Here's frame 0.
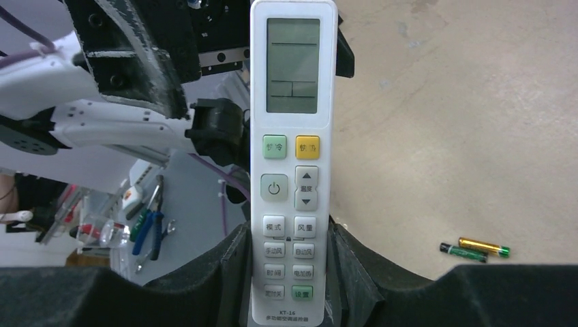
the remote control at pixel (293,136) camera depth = 0.125 m
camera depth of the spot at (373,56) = 0.463 m
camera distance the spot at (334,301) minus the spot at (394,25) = -0.347 m
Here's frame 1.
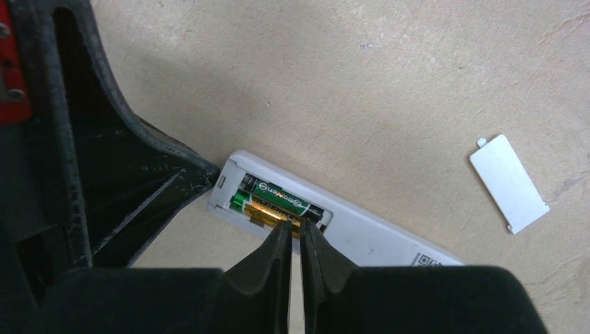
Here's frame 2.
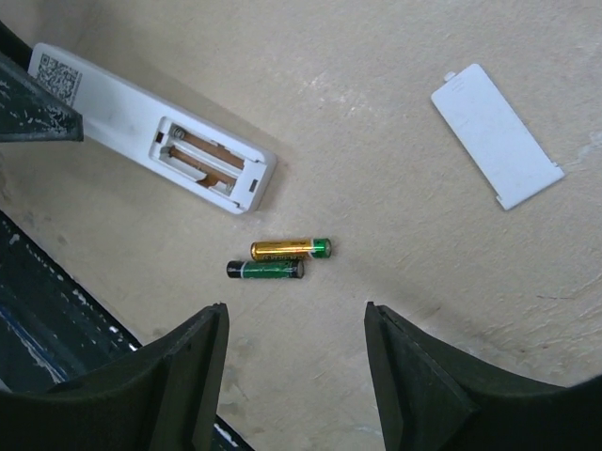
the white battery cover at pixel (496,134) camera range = 0.175 m
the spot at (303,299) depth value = 0.220 m
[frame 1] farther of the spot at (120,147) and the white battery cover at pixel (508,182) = The white battery cover at pixel (508,182)
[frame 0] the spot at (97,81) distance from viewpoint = 0.157 m
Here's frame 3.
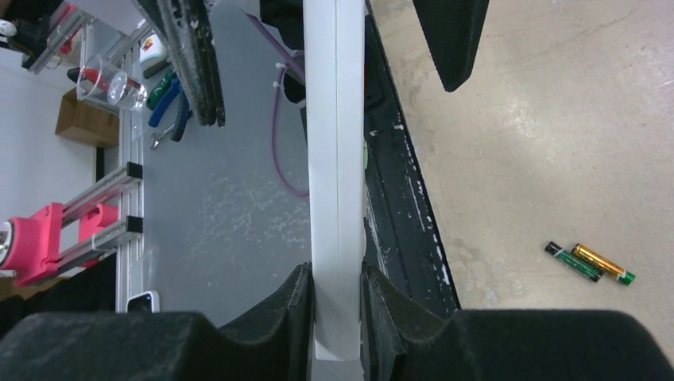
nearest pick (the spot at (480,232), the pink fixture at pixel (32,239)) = The spot at (480,232)
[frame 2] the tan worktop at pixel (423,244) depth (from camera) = 0.194 m
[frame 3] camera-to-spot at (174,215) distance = 0.584 m
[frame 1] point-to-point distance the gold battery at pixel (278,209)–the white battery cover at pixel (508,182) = 0.138 m
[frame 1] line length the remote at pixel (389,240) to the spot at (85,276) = 0.150 m
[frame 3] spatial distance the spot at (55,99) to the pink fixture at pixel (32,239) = 1.834 m
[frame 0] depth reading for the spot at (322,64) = 0.120 m
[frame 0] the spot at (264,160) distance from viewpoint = 0.127 m
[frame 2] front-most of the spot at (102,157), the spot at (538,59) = The spot at (538,59)
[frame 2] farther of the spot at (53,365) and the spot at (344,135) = The spot at (53,365)
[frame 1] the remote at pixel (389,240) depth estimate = 0.163 m
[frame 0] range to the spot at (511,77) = 0.328 m
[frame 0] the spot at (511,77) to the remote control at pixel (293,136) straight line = 0.330 m
